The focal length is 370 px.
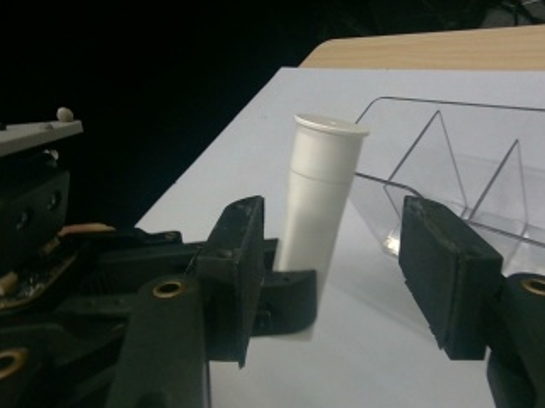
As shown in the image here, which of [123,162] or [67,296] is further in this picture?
[123,162]

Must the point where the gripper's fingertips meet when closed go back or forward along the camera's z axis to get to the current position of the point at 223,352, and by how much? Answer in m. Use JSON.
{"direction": "back", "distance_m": 0.038}

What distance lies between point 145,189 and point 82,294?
2.801ft

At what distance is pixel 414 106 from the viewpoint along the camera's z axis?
21.1cm

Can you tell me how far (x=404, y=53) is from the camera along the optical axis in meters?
0.470

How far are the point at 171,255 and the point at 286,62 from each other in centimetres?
118.2

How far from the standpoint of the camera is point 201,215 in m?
0.449

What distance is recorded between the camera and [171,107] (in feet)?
3.232

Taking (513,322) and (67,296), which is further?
(67,296)

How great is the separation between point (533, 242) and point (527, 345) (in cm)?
11.1

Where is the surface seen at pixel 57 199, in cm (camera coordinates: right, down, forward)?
(-8.7, -0.2, 15.7)

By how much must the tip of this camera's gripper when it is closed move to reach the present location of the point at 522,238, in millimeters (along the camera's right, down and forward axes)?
(85, 8, 33)

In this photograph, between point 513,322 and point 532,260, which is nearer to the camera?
point 513,322

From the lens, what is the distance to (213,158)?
0.521 metres

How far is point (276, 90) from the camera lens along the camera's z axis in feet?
1.811

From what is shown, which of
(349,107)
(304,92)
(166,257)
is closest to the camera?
(166,257)

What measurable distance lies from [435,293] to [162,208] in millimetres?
465

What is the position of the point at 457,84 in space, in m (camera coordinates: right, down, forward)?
(0.185, -0.121, 0.356)

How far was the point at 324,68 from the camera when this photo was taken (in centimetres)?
52.1

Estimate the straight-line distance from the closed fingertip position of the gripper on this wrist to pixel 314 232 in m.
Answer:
0.019

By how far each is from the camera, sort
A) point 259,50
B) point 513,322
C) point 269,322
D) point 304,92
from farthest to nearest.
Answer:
point 259,50
point 304,92
point 269,322
point 513,322

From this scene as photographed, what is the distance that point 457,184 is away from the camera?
23.2 centimetres

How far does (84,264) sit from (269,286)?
3.35 inches

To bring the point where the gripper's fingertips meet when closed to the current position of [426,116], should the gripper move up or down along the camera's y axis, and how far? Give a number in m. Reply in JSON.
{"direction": "up", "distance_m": 0.058}

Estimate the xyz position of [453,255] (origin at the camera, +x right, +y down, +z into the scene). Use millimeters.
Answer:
(35, 10, 69)

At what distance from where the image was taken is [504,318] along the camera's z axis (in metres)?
0.059

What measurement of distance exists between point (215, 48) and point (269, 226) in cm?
83.4
